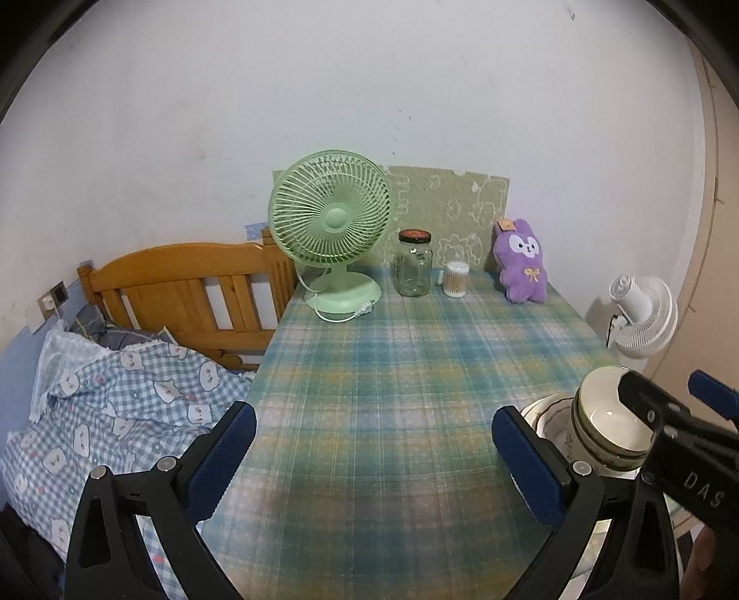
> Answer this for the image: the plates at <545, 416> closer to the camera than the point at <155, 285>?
yes
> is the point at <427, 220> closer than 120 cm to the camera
yes
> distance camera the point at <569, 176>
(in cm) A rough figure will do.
57 cm
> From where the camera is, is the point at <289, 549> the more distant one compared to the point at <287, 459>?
no
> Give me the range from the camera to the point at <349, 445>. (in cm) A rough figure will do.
33 cm
